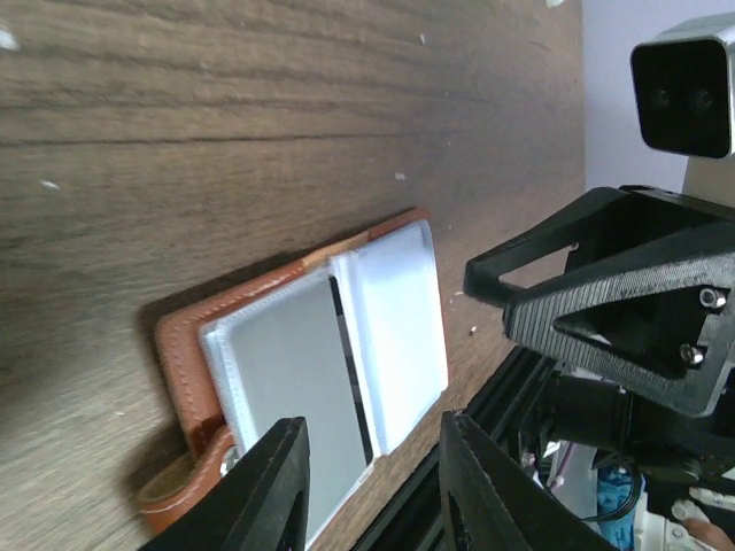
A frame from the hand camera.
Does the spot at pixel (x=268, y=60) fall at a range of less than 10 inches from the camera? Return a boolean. True
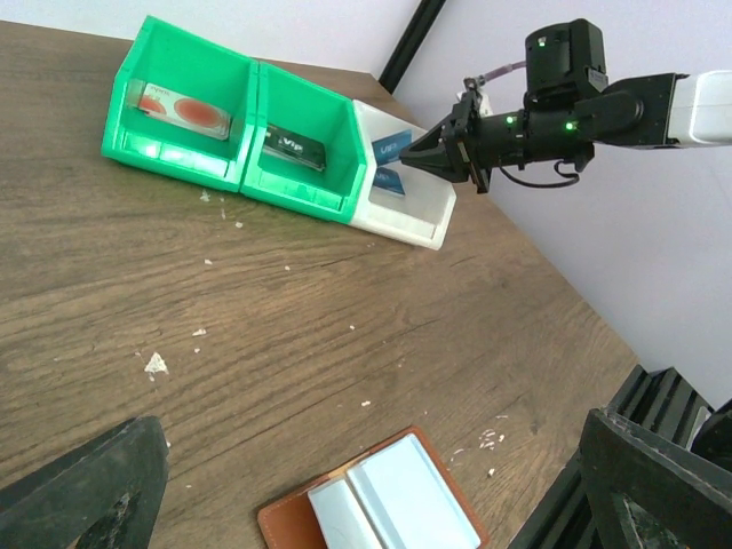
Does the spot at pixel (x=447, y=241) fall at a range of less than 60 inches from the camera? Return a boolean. True
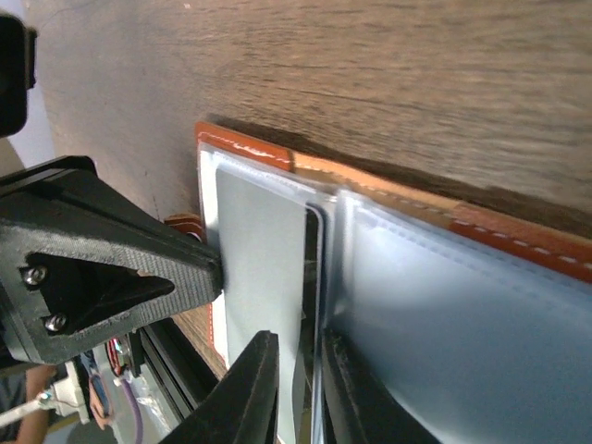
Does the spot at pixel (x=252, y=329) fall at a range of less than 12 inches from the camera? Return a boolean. True
